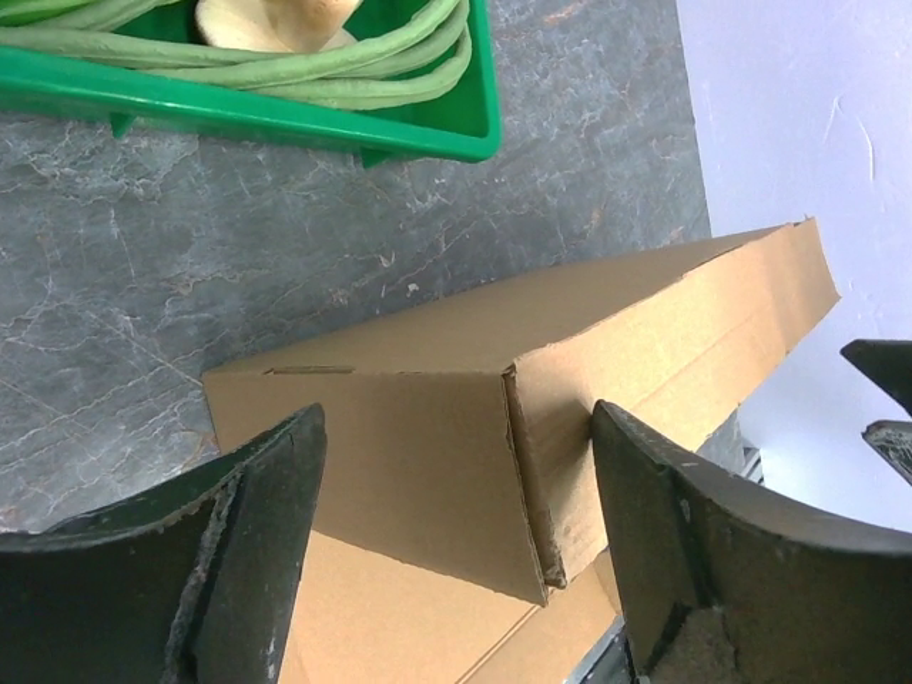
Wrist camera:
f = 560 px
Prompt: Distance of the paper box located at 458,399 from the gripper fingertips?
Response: 14 mm

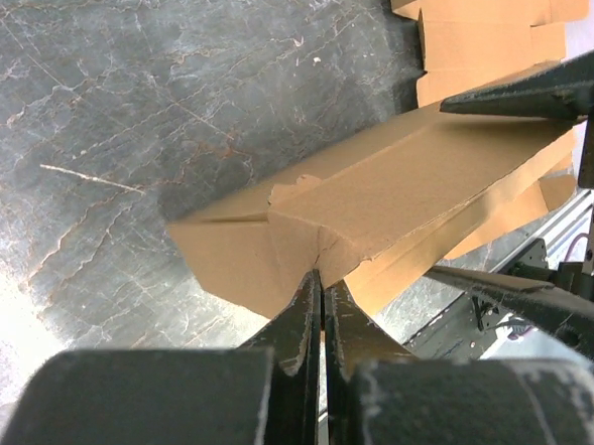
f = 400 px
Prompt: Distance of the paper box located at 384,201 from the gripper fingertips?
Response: 37 mm

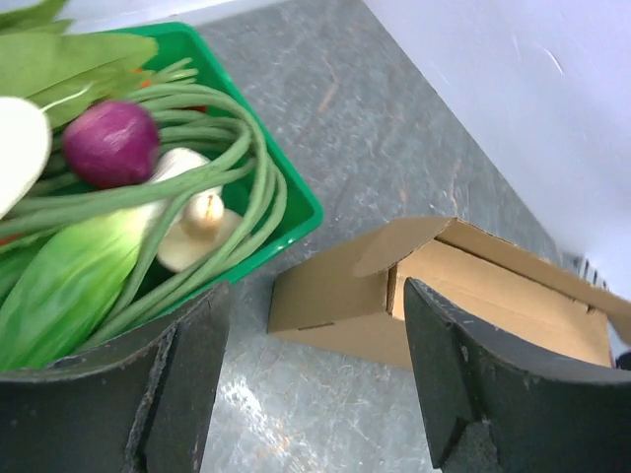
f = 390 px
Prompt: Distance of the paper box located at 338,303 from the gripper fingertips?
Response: 134 mm

